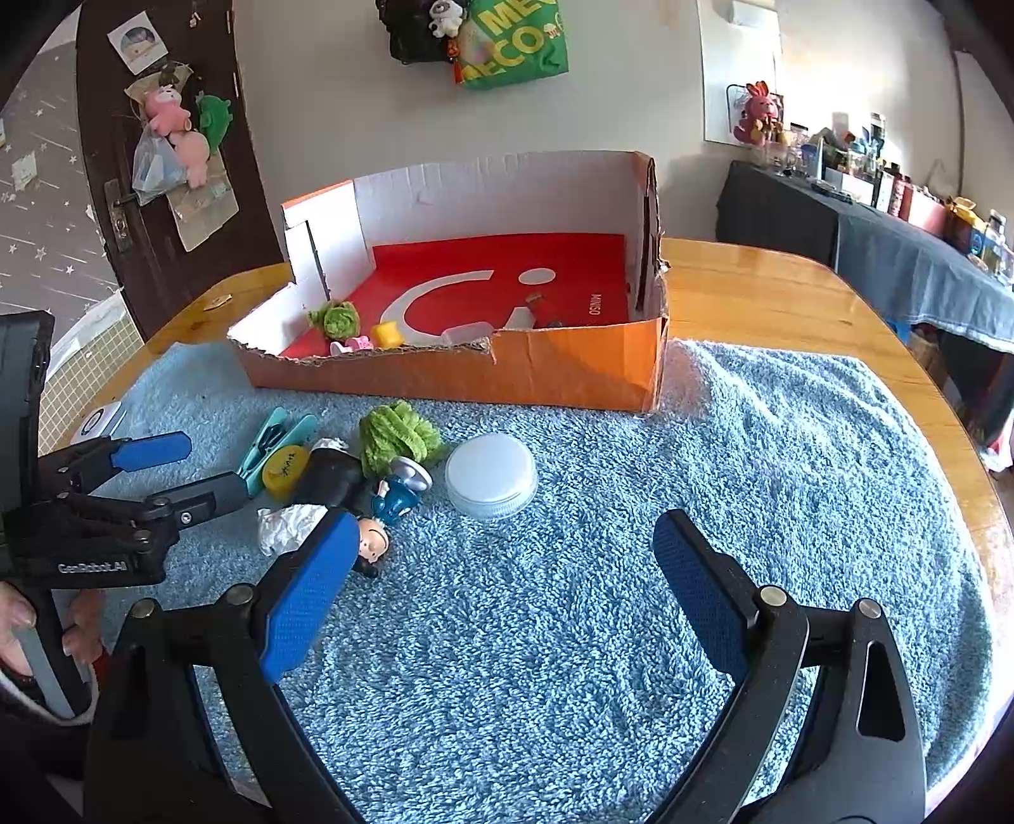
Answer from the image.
Find the true width of the round container at (x=491, y=473). about 3.7 cm
Hey, which is nearer the camera, the blue towel at (x=523, y=667) or the teal clip at (x=276, y=433)? the blue towel
